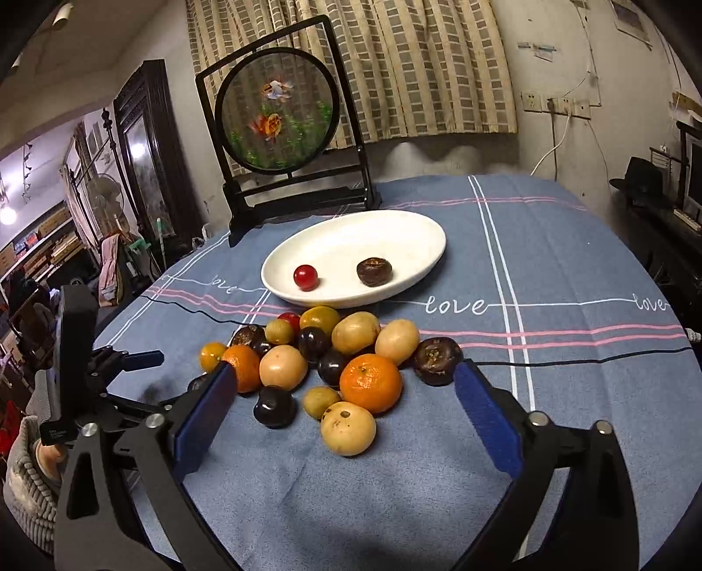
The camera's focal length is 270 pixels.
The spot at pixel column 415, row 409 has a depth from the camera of seven inches.
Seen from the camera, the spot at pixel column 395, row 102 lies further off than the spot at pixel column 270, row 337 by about twenty-five inches.
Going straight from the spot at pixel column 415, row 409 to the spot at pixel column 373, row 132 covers forty inches.
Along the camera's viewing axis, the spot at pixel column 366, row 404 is seven inches out.
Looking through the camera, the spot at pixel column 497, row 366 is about seven inches away.
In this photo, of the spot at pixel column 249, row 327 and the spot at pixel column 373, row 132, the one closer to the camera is the spot at pixel column 249, row 327.
